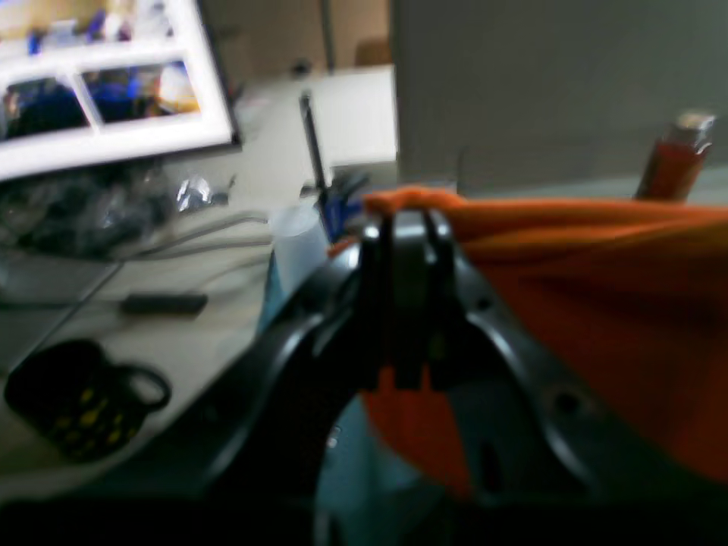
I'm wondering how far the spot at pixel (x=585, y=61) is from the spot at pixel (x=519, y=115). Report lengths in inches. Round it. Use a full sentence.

The distance of the spot at pixel (x=519, y=115) from the spot at pixel (x=585, y=61) is about 4 inches.

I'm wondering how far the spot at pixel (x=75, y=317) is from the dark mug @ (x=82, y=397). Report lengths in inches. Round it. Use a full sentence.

The distance of the dark mug @ (x=82, y=397) from the spot at pixel (x=75, y=317) is about 11 inches.

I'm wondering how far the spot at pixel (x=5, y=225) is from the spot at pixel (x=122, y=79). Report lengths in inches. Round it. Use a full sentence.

The distance of the spot at pixel (x=122, y=79) from the spot at pixel (x=5, y=225) is about 18 inches.

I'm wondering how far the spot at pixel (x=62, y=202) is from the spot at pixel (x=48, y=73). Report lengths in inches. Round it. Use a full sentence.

The distance of the spot at pixel (x=48, y=73) from the spot at pixel (x=62, y=202) is about 16 inches.

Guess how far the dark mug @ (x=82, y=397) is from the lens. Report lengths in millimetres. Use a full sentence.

Relative to the camera, the dark mug @ (x=82, y=397) sits at a depth of 393 millimetres.

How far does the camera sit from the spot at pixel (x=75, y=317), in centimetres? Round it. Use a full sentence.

The spot at pixel (x=75, y=317) sits 62 centimetres from the camera.

